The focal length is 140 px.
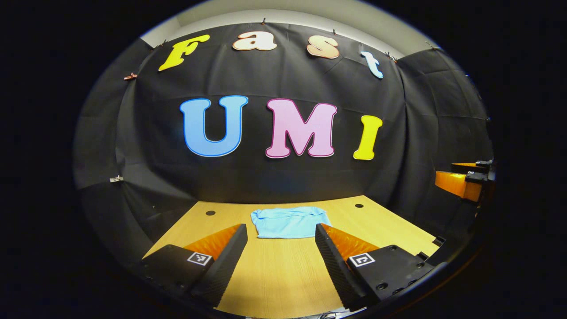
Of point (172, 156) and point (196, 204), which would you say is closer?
point (172, 156)

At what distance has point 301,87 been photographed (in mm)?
600

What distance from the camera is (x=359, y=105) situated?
0.650m

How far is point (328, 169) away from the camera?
2.415 feet

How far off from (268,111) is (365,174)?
68.9cm

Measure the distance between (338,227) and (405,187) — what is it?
636 mm

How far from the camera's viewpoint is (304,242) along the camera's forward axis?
457 mm

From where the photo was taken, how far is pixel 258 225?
22.47 inches

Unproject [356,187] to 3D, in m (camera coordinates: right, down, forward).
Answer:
(0.441, 0.178, 0.813)

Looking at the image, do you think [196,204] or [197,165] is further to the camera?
[196,204]

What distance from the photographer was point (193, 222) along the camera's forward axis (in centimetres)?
50.5

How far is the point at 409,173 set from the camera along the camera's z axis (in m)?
0.703

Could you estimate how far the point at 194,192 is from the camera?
0.672 metres

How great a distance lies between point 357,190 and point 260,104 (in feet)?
2.587

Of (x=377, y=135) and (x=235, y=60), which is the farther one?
(x=377, y=135)

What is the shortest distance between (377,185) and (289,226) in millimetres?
678

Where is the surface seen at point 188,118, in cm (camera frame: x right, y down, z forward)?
(-46.0, -23.4, 52.3)

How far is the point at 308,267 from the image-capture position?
31.8 cm

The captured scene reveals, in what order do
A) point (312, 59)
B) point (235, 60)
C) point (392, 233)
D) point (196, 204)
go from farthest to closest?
point (196, 204), point (312, 59), point (235, 60), point (392, 233)

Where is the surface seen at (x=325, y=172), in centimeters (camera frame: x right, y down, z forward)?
(20.5, 5.9, 73.9)

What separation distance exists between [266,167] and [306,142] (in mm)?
236

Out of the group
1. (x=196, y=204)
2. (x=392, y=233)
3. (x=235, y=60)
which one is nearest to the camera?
(x=392, y=233)

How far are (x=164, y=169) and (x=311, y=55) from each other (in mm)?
1047
